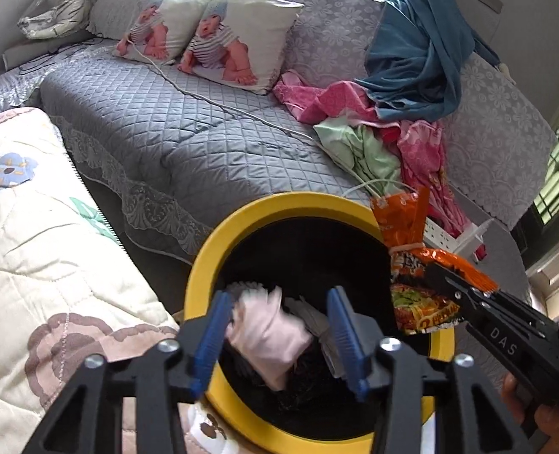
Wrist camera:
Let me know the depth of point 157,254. 0.609 m
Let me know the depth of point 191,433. 0.111 m
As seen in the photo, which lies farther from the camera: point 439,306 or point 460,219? point 460,219
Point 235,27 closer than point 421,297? no
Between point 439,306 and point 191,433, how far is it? 0.196 m
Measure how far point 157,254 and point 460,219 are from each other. 0.787 m
